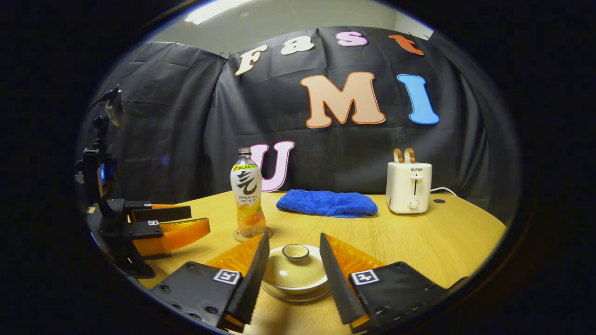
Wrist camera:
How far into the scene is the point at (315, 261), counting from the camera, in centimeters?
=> 12.5 centimeters
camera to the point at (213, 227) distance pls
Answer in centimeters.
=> 32.6 centimeters
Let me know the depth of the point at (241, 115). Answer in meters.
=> 0.895 meters
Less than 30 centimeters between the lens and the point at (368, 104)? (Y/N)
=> N
